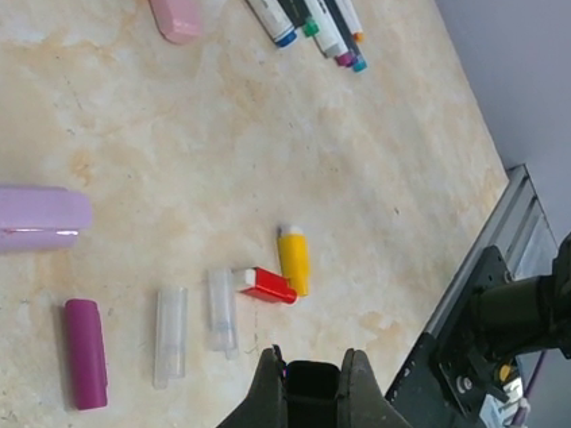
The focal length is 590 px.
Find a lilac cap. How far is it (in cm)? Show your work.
Location: (19, 218)
Opposite edges: (20, 185), (20, 251)
Apparent span = 251 - 185 = 66 px
Actual span ~ 2.4 cm
Distance = focal length * actual span / apparent span = 590 * 2.4 / 66 = 21.5 cm
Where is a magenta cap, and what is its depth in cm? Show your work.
Location: (85, 353)
Opposite edges: (80, 299), (92, 408)
Apparent span = sqrt((92 - 80)**2 + (408 - 299)**2) = 110 px
Actual span ~ 4.1 cm
Distance = focal length * actual span / apparent span = 590 * 4.1 / 110 = 22.0 cm
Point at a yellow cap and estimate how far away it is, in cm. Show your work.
Location: (293, 259)
Opposite edges: (290, 225), (299, 296)
Apparent span = sqrt((299 - 290)**2 + (296 - 225)**2) = 72 px
Actual span ~ 4.1 cm
Distance = focal length * actual span / apparent span = 590 * 4.1 / 72 = 33.6 cm
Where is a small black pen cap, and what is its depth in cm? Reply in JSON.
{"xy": [312, 409], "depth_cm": 12.1}
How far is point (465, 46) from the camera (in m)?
0.704
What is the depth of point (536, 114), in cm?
70.7
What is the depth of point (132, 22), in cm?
28.7
